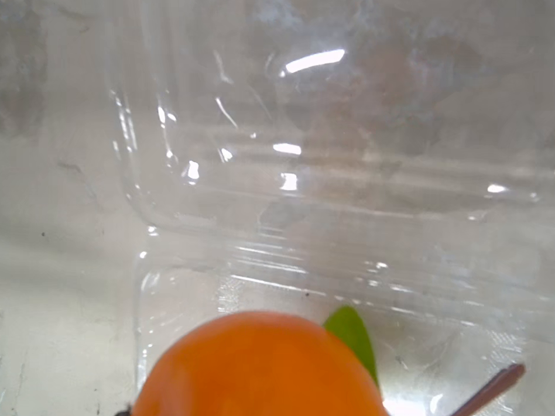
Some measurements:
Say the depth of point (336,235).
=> 7.7 inches
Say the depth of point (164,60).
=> 8.2 inches
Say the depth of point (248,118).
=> 7.9 inches
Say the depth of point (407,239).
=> 7.4 inches
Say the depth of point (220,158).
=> 8.2 inches
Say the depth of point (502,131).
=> 6.8 inches
